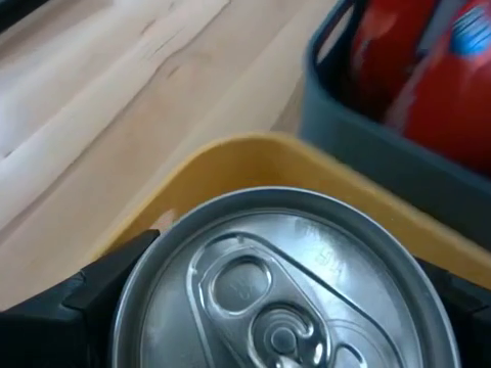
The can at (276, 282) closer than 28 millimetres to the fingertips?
no
